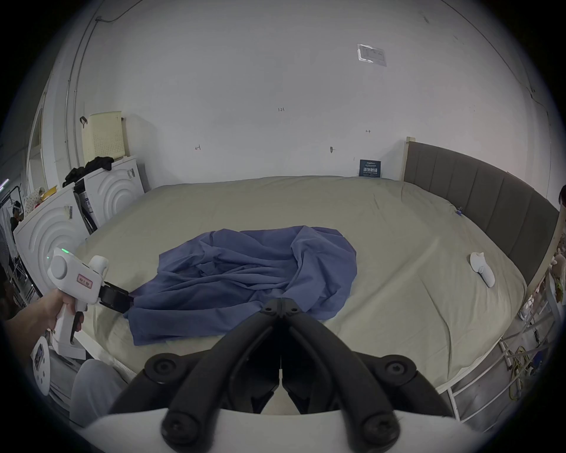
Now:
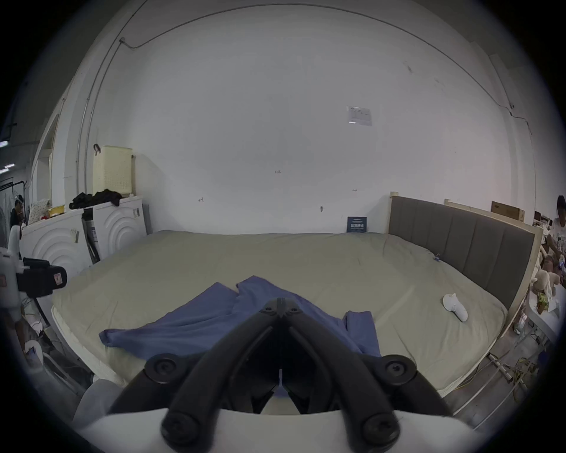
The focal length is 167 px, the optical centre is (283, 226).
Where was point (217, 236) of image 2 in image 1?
[217, 183]
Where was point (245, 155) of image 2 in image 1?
[243, 95]
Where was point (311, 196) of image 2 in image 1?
[320, 136]
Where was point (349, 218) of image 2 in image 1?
[362, 162]
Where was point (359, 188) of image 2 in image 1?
[373, 130]
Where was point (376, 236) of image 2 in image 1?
[392, 182]
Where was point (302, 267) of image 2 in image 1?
[312, 208]
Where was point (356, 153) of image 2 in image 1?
[369, 93]
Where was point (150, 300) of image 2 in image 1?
[139, 259]
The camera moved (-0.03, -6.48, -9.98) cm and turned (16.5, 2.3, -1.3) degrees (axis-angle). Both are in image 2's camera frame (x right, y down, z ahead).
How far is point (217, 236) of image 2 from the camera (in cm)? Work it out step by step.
Match in image 1: (217, 183)
Lens distortion: small
Corrected for the turn = (217, 183) rotated by (-16.5, -2.3, 1.3) degrees = (212, 230)
Shift in y = 230 - 236 = -6 px, too small to triangulate
Depth: about 117.5 cm
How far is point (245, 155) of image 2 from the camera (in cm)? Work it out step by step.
Match in image 1: (243, 95)
Lens distortion: too large to triangulate
Depth: about 119.1 cm
